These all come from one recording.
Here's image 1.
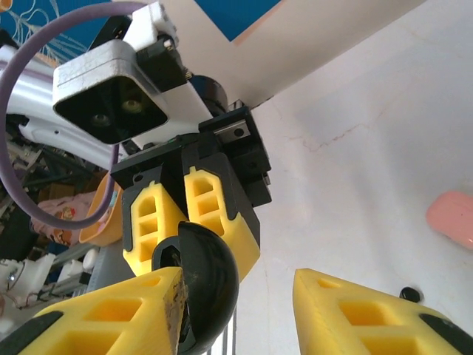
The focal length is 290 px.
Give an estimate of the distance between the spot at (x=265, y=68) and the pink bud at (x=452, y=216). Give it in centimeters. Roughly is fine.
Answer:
49
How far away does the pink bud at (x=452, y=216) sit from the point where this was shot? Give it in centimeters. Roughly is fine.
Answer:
28
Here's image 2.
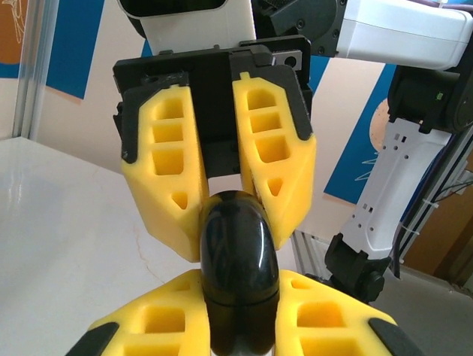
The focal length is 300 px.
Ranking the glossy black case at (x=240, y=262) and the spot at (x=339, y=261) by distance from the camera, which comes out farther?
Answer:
spot at (x=339, y=261)
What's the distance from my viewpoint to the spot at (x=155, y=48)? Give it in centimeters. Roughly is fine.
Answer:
14
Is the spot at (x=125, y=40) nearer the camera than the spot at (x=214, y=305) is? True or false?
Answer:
False
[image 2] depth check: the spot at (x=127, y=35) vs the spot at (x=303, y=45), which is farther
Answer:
spot at (x=127, y=35)
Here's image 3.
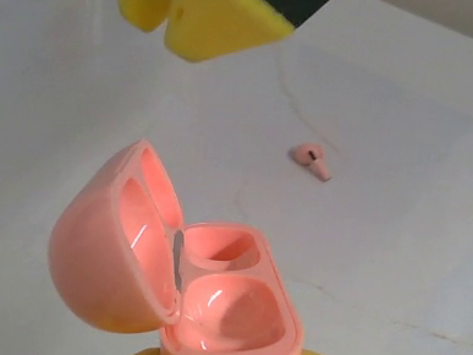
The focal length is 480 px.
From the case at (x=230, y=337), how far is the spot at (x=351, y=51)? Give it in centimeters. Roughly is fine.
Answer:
46
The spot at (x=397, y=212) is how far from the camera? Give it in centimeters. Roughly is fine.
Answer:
34
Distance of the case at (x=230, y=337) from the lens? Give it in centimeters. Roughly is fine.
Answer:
7
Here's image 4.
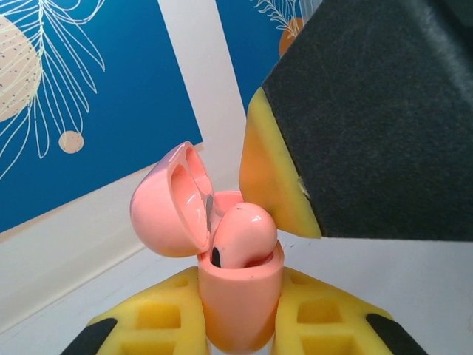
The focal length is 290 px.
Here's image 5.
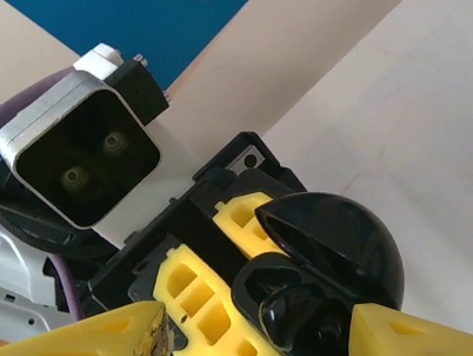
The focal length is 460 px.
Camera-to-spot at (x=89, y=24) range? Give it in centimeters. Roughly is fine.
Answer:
59
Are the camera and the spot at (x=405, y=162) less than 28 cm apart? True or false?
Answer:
False
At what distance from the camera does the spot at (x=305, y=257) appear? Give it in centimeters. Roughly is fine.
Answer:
12
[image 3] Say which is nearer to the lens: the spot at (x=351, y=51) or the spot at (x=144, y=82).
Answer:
spot at (x=144, y=82)
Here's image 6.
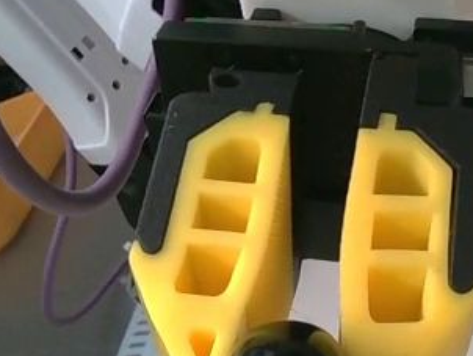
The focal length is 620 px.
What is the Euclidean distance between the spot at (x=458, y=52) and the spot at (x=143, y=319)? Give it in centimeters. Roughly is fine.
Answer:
43
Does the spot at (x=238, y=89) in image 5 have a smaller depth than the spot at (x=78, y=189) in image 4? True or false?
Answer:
False
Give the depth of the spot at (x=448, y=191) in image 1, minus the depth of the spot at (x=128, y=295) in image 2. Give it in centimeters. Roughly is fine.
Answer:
-10
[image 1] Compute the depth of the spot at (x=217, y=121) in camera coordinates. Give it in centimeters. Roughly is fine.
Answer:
18
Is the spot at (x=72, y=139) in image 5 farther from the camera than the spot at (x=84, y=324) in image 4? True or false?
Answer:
False
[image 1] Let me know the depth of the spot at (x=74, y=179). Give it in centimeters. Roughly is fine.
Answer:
319
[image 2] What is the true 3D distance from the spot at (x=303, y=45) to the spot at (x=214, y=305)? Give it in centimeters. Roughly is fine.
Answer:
13
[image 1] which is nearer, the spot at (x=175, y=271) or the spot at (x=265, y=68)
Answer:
spot at (x=175, y=271)
